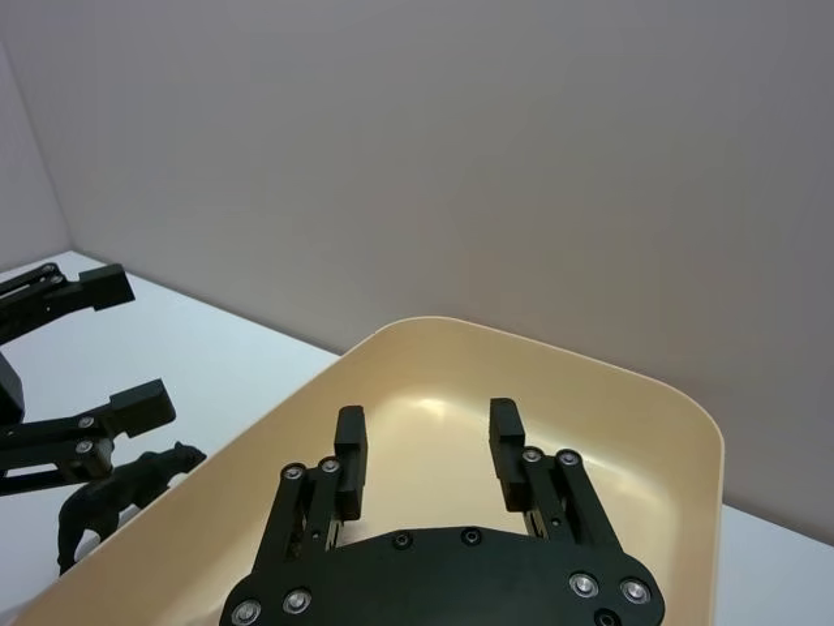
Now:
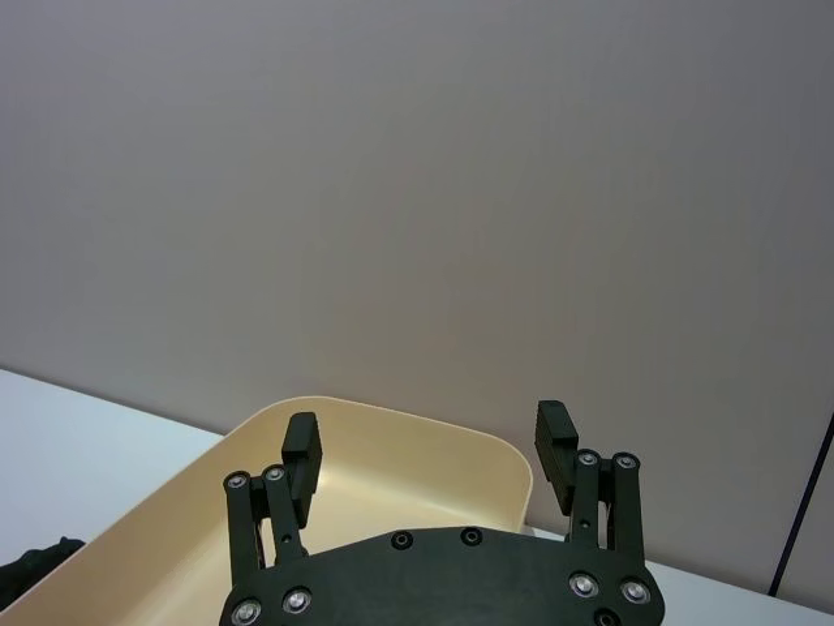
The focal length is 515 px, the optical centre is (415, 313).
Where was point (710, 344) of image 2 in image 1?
out of view
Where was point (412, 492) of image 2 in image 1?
[548, 436]
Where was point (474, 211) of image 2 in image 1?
[714, 88]
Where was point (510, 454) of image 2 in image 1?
[688, 407]
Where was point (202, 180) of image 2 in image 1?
[338, 47]
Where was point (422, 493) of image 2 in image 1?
[561, 438]
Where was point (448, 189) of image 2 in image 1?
[681, 55]
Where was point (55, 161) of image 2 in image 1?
[166, 26]
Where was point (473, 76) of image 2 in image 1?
out of view
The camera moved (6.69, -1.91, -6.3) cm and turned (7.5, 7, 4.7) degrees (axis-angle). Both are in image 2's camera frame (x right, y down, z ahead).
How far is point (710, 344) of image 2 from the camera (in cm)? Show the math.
In image 1: out of view, so can't triangulate
Depth ≈ 31.5 cm
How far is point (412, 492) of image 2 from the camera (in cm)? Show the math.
In image 1: (548, 436)
Lens distortion: small
Without the rotation = (548, 436) rotated by (-7.5, -7, -4.7) degrees = (499, 497)
Disparity in x = 499 − 412 = 87 px
Pixels from centre = 499 − 415 = 84 px
Depth = (focal length × move right − pixels from centre × move ahead) / disparity = (515 × 6.69 − 84 × (-6.3)) / 87 = (3445.35 − (-529.2)) / 87 = 3974.55 / 87 = 45.7 cm
